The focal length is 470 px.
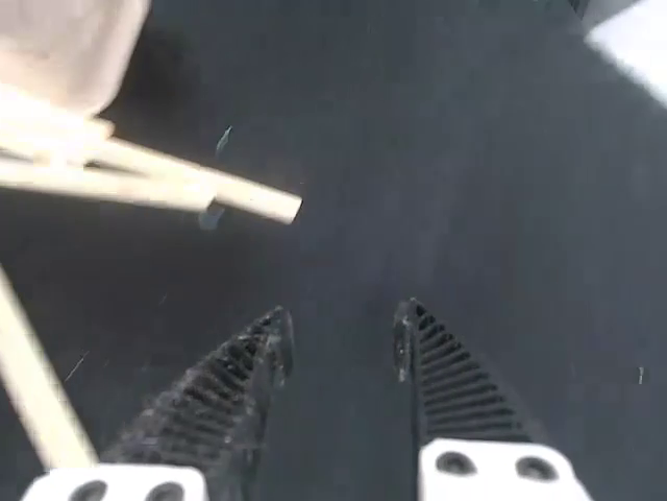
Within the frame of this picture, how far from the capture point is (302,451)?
0.213 m

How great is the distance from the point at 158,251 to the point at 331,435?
0.114 metres

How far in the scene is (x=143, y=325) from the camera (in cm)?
19.3

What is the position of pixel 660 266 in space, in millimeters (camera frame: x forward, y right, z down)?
(294, 207, 13)

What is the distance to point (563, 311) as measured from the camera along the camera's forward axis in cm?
26.8

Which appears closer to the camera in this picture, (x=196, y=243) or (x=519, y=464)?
(x=519, y=464)

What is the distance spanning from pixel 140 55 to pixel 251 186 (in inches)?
2.76

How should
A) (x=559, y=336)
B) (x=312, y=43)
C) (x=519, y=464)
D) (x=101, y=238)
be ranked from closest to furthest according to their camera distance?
(x=519, y=464)
(x=101, y=238)
(x=312, y=43)
(x=559, y=336)

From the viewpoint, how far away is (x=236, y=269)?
0.678ft

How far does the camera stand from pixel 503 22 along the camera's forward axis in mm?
263

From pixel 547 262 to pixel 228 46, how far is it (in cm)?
20.1

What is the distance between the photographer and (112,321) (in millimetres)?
189

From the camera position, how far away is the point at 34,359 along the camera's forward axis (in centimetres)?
17.9

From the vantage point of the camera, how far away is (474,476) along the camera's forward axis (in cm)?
7.3

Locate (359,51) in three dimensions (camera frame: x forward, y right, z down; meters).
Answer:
(0.232, 0.015, -0.095)

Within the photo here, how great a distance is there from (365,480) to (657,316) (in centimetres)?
20.9

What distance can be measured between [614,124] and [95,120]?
28.5cm

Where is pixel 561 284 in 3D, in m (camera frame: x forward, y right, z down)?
(0.268, 0.132, 0.021)

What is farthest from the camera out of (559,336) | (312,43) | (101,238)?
(559,336)

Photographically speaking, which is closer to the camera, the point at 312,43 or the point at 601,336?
the point at 312,43

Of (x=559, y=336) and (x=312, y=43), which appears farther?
(x=559, y=336)

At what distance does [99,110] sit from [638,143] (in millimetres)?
302

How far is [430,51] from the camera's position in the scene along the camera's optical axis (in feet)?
0.809
